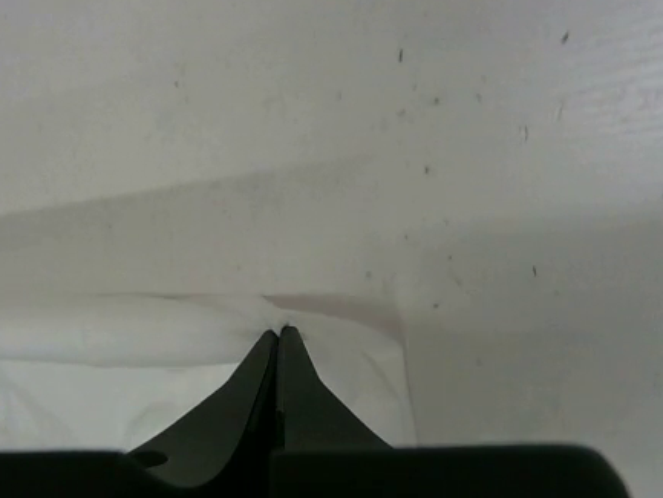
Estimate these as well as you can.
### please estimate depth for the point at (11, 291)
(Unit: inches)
13.0 in

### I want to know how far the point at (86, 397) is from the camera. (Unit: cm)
30.6 cm

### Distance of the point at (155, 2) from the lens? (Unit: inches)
10.2 in

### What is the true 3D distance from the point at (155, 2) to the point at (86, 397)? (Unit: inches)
7.8 in

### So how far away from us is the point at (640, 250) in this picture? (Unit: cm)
18.0 cm

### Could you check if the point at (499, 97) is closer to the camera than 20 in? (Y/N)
Y

